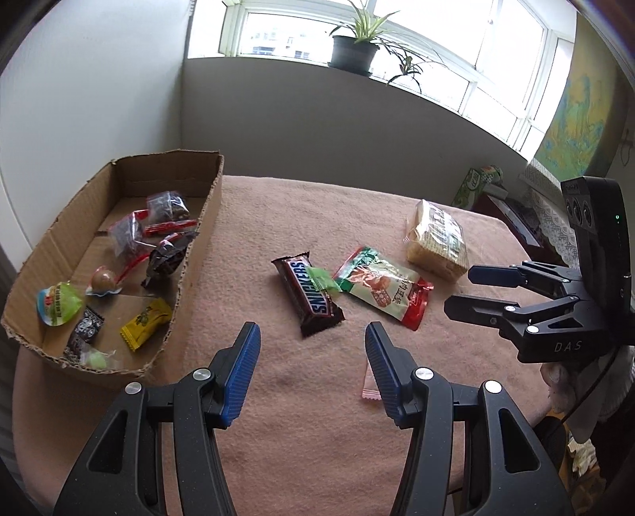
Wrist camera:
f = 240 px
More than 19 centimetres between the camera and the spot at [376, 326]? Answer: No
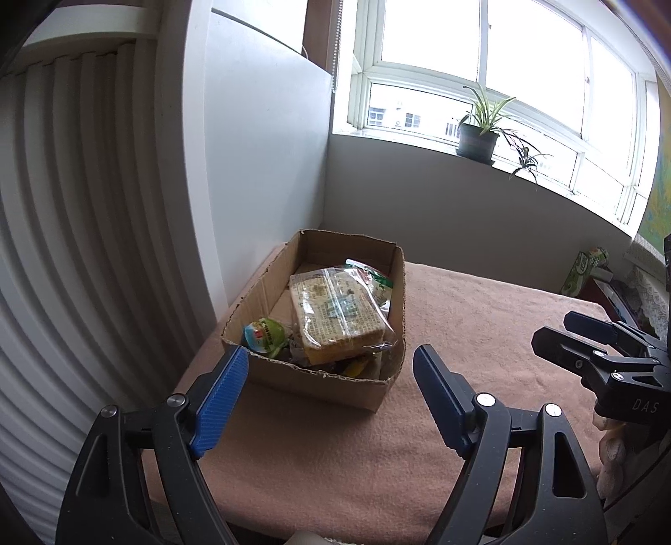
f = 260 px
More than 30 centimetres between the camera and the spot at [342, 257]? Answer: Yes
